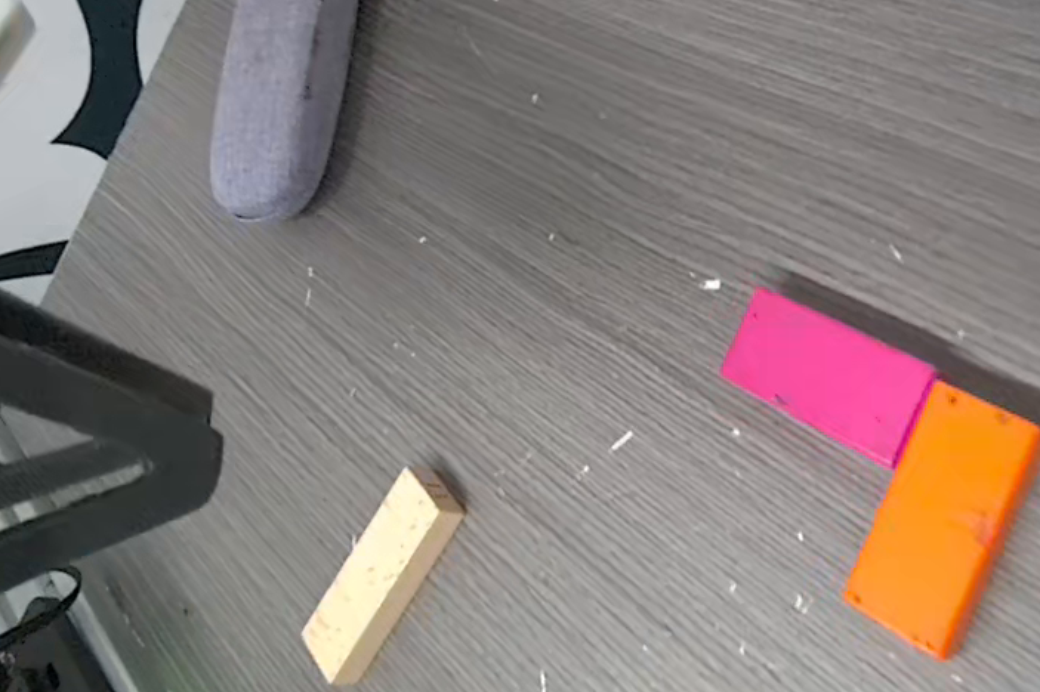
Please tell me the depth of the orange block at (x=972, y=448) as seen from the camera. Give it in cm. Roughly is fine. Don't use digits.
twenty-five centimetres
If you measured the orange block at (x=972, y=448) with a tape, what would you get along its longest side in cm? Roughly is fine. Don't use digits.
six centimetres
